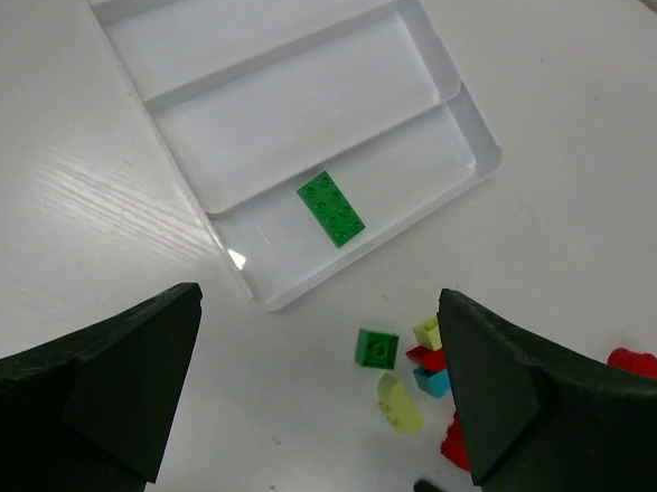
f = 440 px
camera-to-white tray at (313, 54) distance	40.3 cm
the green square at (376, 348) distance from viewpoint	39.2 cm
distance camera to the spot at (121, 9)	35.1 cm
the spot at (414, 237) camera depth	42.5 cm
